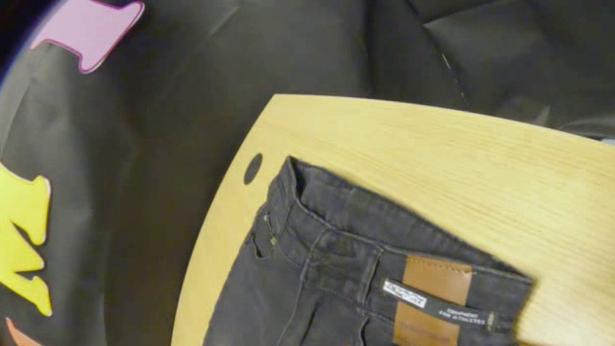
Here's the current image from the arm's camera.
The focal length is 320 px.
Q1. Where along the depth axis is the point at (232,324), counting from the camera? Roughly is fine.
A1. 33 centimeters

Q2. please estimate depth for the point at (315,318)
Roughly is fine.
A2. 22 centimeters

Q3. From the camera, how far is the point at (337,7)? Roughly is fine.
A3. 55 centimeters

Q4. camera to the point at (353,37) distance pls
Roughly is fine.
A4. 58 centimeters

